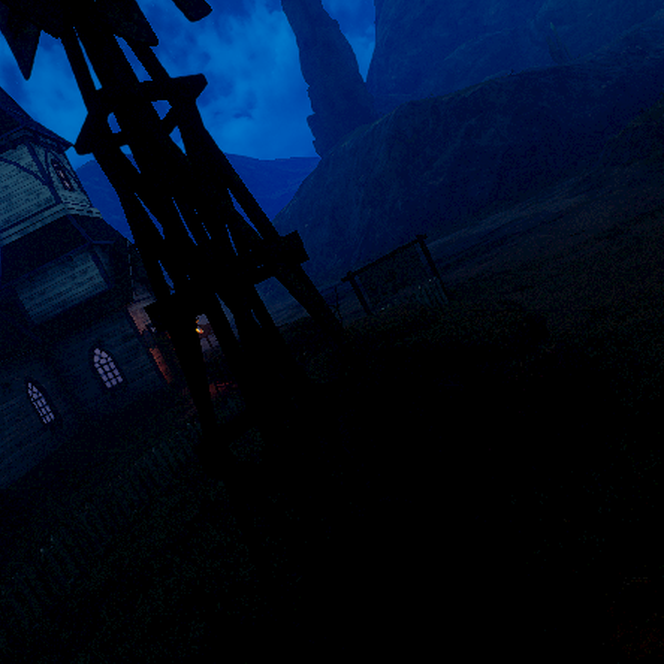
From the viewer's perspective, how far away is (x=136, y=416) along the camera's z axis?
21.7 meters

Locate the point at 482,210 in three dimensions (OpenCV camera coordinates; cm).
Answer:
(1168, -956, 3669)

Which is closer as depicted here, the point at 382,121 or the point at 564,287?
the point at 564,287

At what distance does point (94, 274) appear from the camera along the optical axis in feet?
67.0

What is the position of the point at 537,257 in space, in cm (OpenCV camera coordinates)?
(679, -249, 1576)

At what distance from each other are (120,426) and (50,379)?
3.62 metres

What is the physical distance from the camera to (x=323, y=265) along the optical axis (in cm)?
5398

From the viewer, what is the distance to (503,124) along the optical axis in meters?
38.1

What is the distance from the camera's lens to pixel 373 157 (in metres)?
52.7

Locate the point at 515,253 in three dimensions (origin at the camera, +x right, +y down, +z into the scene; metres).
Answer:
(6.92, -3.02, 18.01)

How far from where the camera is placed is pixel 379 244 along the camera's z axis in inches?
1716

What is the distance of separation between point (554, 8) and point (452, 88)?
58.0 ft

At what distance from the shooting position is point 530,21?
69.2m

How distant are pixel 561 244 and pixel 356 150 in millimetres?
46049

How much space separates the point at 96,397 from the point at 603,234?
20787 mm

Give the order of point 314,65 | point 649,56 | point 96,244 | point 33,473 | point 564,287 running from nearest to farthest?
1. point 564,287
2. point 33,473
3. point 96,244
4. point 649,56
5. point 314,65

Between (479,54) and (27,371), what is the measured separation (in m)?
81.3

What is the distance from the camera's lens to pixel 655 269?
10.2 meters

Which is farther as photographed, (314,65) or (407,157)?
(314,65)

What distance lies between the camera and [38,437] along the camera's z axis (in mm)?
18320

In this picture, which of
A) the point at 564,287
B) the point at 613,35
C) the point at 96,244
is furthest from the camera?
the point at 613,35

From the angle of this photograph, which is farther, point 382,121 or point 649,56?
point 382,121

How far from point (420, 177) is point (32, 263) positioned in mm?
32305
